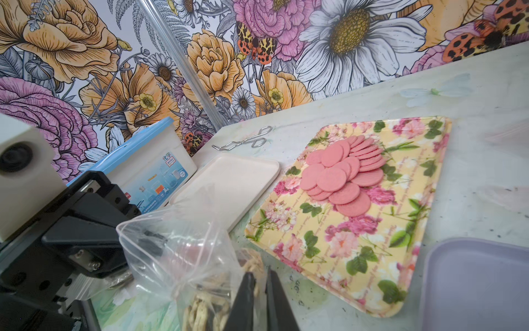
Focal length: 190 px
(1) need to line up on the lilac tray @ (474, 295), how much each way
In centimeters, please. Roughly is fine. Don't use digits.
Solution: Right: seventeen centimetres / down: six centimetres
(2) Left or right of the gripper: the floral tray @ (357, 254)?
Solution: Right
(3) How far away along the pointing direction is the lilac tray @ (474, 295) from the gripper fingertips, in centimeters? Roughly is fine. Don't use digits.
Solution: Three centimetres
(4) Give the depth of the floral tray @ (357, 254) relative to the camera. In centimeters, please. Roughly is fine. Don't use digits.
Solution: Twenty-one centimetres
